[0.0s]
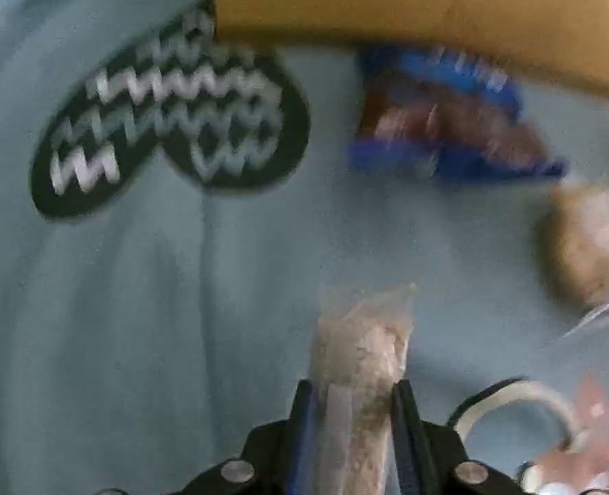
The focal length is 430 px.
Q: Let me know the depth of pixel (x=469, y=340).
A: 0.165 m
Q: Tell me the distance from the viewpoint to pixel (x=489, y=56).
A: 0.209 m
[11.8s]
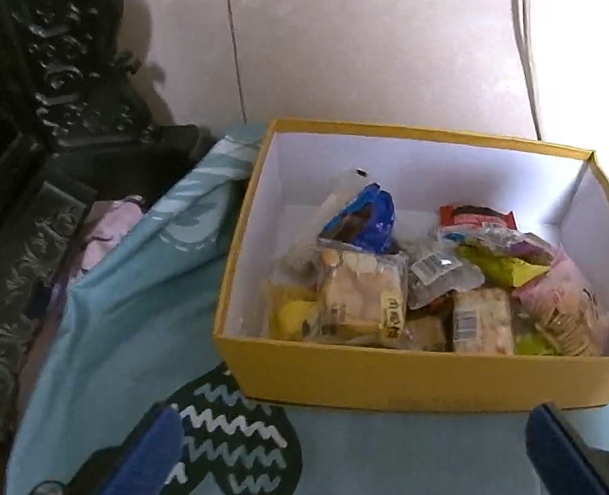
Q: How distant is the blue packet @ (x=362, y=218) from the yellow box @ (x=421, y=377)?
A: 0.124 m
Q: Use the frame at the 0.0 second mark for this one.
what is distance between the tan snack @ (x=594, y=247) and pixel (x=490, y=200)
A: 0.056 m
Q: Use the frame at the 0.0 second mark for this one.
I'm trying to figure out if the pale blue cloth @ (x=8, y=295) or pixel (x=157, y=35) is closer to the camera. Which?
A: the pale blue cloth @ (x=8, y=295)
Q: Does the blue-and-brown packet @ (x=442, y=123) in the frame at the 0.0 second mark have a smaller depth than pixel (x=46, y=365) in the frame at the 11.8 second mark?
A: yes
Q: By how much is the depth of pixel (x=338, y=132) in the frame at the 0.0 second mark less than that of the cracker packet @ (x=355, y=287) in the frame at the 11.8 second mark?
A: 0.071 m
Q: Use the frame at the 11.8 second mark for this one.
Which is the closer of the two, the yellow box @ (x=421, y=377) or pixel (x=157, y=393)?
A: the yellow box @ (x=421, y=377)
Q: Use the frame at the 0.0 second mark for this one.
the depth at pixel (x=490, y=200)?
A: 0.190 m
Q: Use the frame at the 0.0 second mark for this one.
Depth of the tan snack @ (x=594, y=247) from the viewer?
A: 0.160 m
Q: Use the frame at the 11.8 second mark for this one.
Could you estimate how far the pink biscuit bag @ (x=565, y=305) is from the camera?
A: 0.279 m
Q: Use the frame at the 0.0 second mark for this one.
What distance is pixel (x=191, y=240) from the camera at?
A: 0.171 m
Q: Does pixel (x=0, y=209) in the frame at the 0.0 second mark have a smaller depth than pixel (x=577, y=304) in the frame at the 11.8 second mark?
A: yes
